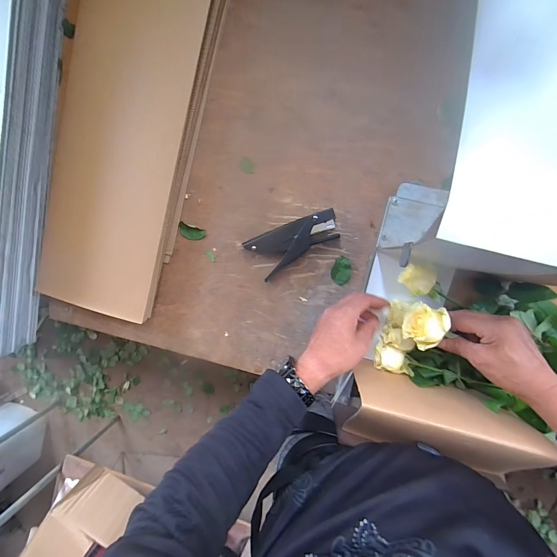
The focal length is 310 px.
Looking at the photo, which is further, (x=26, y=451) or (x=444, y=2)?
(x=26, y=451)

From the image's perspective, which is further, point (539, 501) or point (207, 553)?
point (539, 501)

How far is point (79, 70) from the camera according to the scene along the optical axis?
48.4 centimetres

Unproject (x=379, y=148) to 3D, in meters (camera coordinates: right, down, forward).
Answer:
(0.157, -0.202, 0.475)

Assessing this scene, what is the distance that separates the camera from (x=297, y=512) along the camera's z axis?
0.303 meters

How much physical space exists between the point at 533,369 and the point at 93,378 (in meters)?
1.559

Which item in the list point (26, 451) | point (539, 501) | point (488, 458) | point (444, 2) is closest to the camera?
point (488, 458)

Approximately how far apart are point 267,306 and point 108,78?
1.490ft

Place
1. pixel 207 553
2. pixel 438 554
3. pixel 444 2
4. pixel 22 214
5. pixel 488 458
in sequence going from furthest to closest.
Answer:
pixel 22 214
pixel 444 2
pixel 488 458
pixel 207 553
pixel 438 554

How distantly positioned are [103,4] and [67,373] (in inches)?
56.25

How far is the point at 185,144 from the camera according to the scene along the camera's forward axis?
500mm

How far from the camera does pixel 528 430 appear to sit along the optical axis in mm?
355

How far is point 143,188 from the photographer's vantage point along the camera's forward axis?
55.3 centimetres

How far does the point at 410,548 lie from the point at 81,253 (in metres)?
0.597

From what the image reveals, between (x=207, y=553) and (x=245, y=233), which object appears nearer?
(x=207, y=553)

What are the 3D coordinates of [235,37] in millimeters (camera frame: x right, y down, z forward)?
(-69, -385, 488)

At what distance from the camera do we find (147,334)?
22.02 inches

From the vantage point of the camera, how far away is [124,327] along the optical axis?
565mm

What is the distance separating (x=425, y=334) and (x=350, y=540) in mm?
229

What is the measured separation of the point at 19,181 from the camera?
487 millimetres

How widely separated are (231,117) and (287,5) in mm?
181

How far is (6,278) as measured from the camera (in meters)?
0.496

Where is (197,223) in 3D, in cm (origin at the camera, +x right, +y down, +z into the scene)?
(-14.0, -9.5, 52.7)
